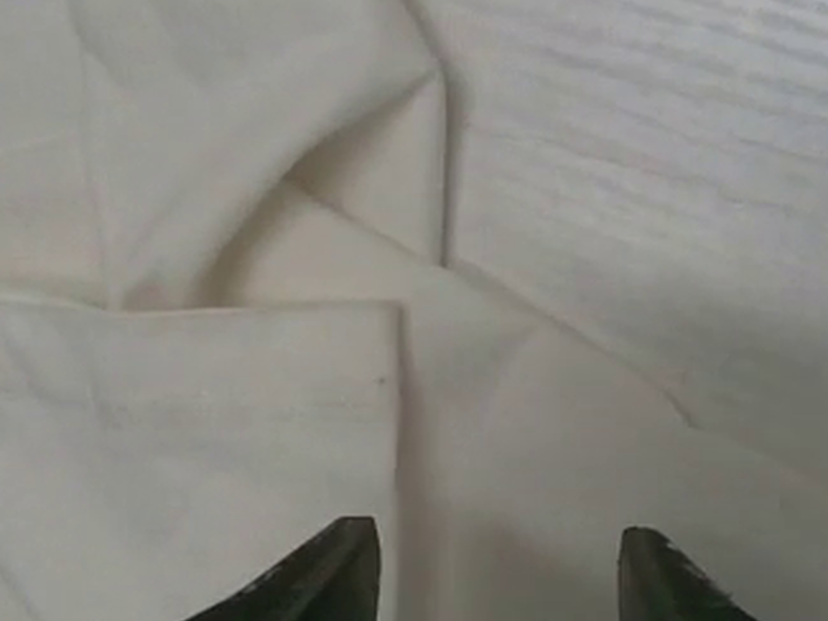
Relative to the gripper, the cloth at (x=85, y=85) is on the left.
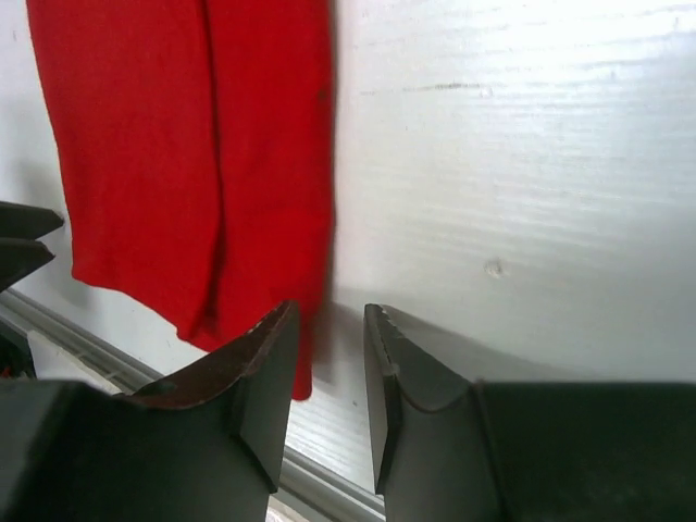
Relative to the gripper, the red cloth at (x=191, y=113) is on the left.
